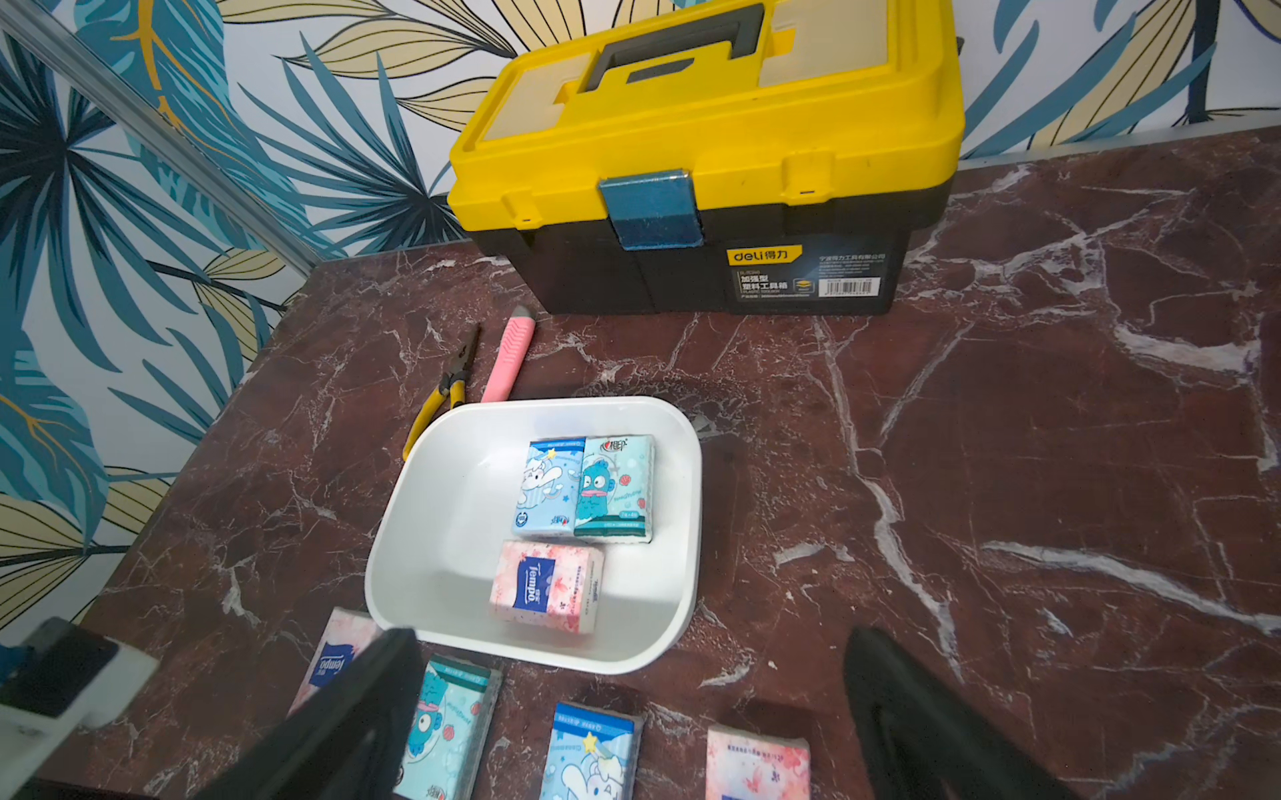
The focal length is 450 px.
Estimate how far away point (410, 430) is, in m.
0.482
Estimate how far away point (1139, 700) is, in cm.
22.3
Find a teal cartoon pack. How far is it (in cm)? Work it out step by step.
Pixel: (616, 509)
Edges: (612, 540), (617, 436)
Size in the image = sqrt((617 - 612)^2 + (540 - 436)^2) = 104 px
Actual size: about 7.3 cm
Depth = focal length * actual size / size in the image = 450 * 7.3 / 104 = 31.6 cm
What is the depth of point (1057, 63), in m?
0.371
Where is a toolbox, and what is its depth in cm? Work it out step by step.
Pixel: (709, 157)
Edges: (451, 157), (958, 156)
Size in the image = sqrt((958 - 451)^2 + (157 - 156)^2) = 507 px
Actual size: about 33.6 cm
Depth = focal length * actual size / size in the image = 450 * 33.6 / 507 = 29.8 cm
